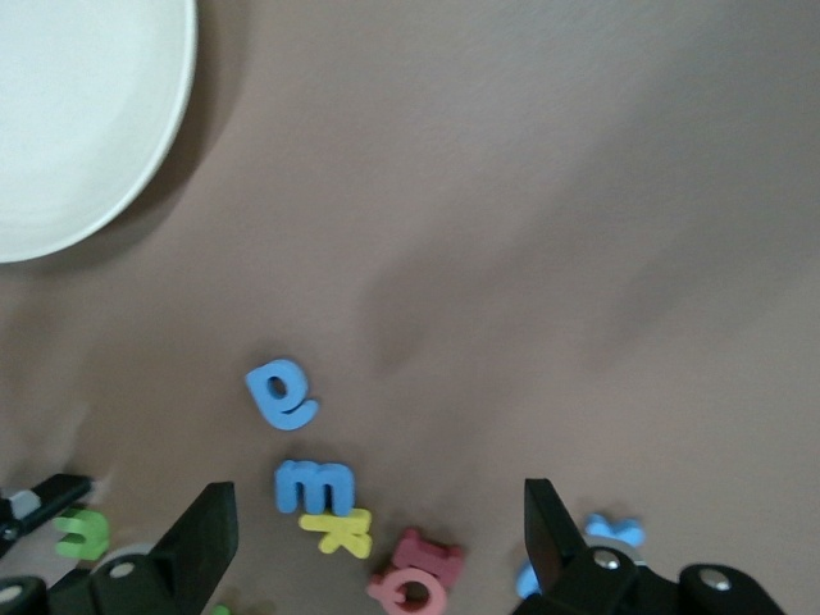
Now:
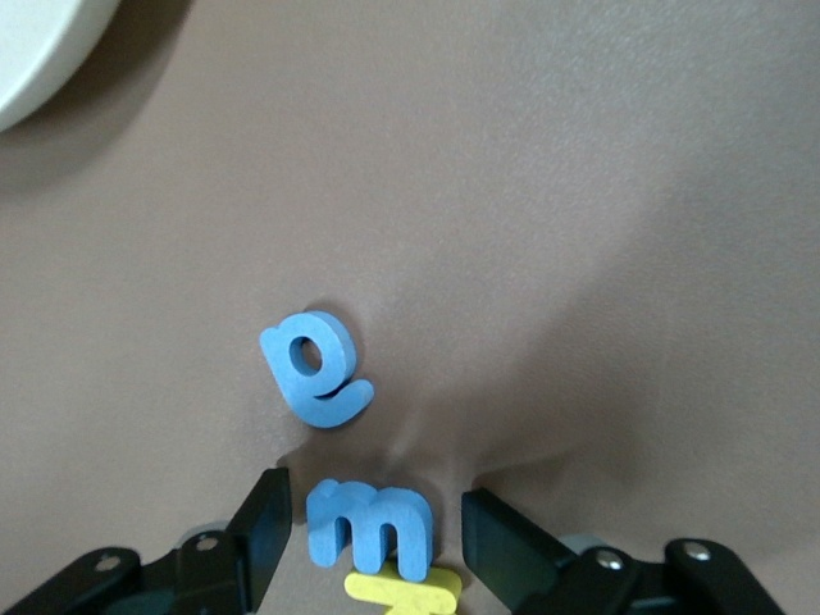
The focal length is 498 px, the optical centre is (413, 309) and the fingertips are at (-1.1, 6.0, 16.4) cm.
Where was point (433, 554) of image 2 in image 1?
[355, 500]
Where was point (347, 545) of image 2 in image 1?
[301, 498]
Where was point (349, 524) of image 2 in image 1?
[303, 485]
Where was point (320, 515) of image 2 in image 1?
[284, 482]
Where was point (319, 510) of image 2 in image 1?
[283, 479]
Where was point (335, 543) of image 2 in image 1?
[293, 498]
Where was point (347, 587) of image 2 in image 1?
[301, 524]
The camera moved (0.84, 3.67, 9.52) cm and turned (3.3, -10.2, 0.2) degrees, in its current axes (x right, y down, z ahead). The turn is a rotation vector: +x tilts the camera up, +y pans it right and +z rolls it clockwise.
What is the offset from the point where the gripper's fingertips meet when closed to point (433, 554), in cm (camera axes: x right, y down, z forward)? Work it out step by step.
Same point in image 1: (355, 500)
Lens distortion: small
With the camera's turn undone = (355, 500) rotated by (-3.3, 10.2, -0.2) degrees = (444, 533)
Shift in y = 533 - 554 = -21 px
Pixels from centre = 533 - 309 = 224 px
Depth = (focal length * move down - pixels from centre * move ahead) / shift = (498 * 3.67 - 224 * 9.52) / (-21) = (1827.66 - 2132.48) / (-21) = -304.82 / (-21) = 14.5 cm
Right of the camera = (x - centre x) * depth / focal length = (433 - 413) * 14.5 / 498 = 0.6 cm
Down from the camera = (y - centre y) * depth / focal length = (554 - 309) * 14.5 / 498 = 7.1 cm
Offset = (right, down, depth) - fingertips = (0.6, 7.1, 14.5) - (-1.1, 6.0, 16.4) = (1.7, 1.1, -1.9) cm
If I closed now, would that point be between the fingertips? yes
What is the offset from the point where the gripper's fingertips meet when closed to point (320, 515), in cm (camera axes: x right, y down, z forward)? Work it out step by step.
Same point in image 1: (284, 482)
Lens distortion: small
With the camera's turn undone = (284, 482) rotated by (-3.3, 10.2, -0.2) degrees = (374, 510)
Shift in x = 374 - 320 = 54 px
Pixels from centre = 374 - 413 = -39 px
Depth = (focal length * move right - pixels from centre * move ahead) / shift = (498 * 0.84 - (-39) * 9.52) / 54 = (418.32 - (-371.28)) / 54 = 789.6 / 54 = 14.6 cm
Right of the camera = (x - centre x) * depth / focal length = (320 - 413) * 14.6 / 498 = -2.7 cm
Down from the camera = (y - centre y) * depth / focal length = (515 - 309) * 14.6 / 498 = 6.0 cm
Offset = (right, down, depth) - fingertips = (-2.7, 6.0, 14.6) - (-1.1, 6.0, 16.4) = (-1.6, 0.0, -1.8) cm
If I closed now, would that point be between the fingertips? yes
